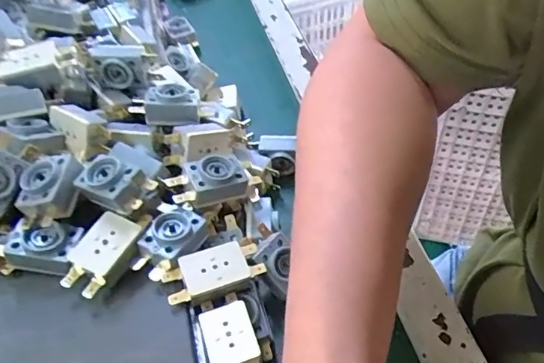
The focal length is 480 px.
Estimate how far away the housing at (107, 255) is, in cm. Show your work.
Edges: (124, 217), (65, 287)
Actual span ≈ 5.6 cm
Span in pixels = √((124 − 65)² + (287 − 217)²) = 92 px
Distance from the camera = focal length × actual span ÷ span in pixels = 480 × 5.6 ÷ 92 = 29.2 cm
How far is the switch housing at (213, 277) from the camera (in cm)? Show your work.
Edges: (160, 281), (257, 247)
Actual span ≈ 6.3 cm
Span in pixels = √((257 − 160)² + (281 − 247)²) = 103 px
Distance from the camera = focal length × actual span ÷ span in pixels = 480 × 6.3 ÷ 103 = 29.4 cm
